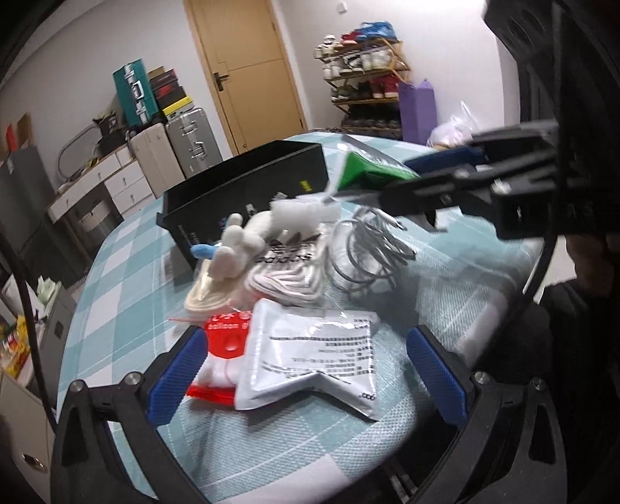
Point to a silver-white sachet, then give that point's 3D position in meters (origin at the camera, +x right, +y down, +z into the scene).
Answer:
(314, 356), at (0.003, 0.053, 0.120)

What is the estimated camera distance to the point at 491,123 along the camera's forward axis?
90.5cm

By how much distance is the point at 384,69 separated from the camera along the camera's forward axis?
107.5cm

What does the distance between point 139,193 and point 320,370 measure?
81.59 inches

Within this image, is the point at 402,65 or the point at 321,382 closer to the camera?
the point at 321,382

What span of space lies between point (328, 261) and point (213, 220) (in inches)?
4.57

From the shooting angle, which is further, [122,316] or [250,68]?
[250,68]

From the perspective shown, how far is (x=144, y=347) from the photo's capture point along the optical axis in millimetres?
168

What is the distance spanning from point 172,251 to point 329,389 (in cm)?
28.1

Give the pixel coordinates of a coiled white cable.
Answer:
[368, 244]

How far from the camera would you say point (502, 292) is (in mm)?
128

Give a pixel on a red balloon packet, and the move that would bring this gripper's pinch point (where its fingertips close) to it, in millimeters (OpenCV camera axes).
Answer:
(223, 349), offset (-52, 21, 1)

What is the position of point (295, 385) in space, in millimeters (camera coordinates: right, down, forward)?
(-6, 64, 107)

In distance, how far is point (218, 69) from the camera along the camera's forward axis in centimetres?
166.6

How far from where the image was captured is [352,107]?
162.9 cm

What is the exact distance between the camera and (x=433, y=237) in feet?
0.624

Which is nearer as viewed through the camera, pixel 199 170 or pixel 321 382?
pixel 321 382

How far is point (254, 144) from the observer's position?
2.272m

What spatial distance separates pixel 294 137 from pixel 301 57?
6.980 ft

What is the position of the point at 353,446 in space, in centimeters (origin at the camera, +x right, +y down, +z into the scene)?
(2.2, 9.3, 8.9)
